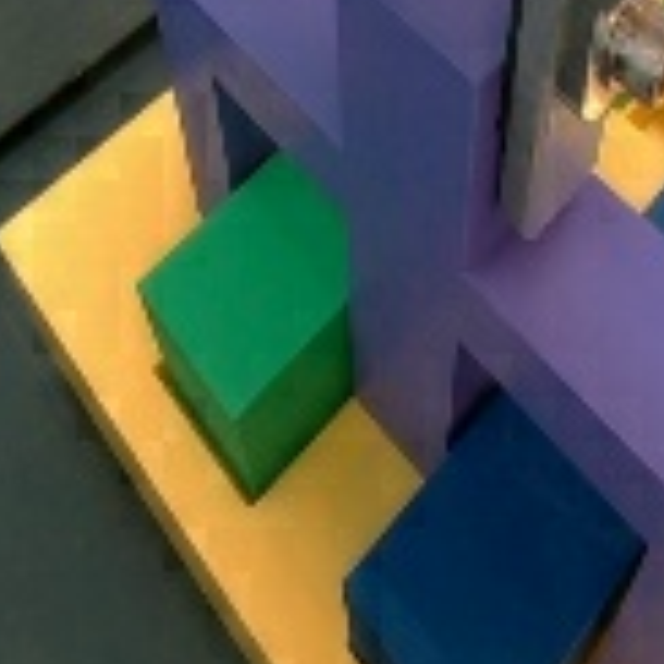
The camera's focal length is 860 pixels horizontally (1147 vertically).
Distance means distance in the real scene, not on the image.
Query: how far away is the point at column 481, row 138 from the point at column 209, row 231
Result: From the point at column 209, row 231 to the point at column 481, row 138 it is 9.1cm.
Query: which of the point at column 334, row 432 and the point at column 481, row 138 does the camera see from farther away
Result: Comparing the point at column 481, row 138 and the point at column 334, row 432, the more distant object is the point at column 334, row 432.
Query: How far back from the lens is the point at column 481, row 329?
Result: The camera's distance to the point at column 481, row 329 comes out to 14.7cm.
Query: How far does the point at column 2, row 117 sit from the point at column 258, row 432?
Result: Measured in 3D, the distance from the point at column 258, row 432 to the point at column 2, row 117 is 18.9cm.
Query: Seen from the camera, which is farther off, the point at column 2, row 117 or the point at column 258, row 432?
Result: Between the point at column 2, row 117 and the point at column 258, row 432, the more distant from the lens is the point at column 2, row 117.
Query: Depth of the point at column 209, row 231 from the viewer?
Result: The picture puts the point at column 209, row 231 at a depth of 19.9cm.
Query: Depth reading at the point at column 443, row 416?
Result: From the viewpoint of this photo, the point at column 443, row 416 is 17.7cm away.
Query: What's the as-the-crow-flies distance from the point at column 334, row 432 to the point at column 481, row 329?
Result: The distance from the point at column 334, row 432 to the point at column 481, row 329 is 6.8cm.
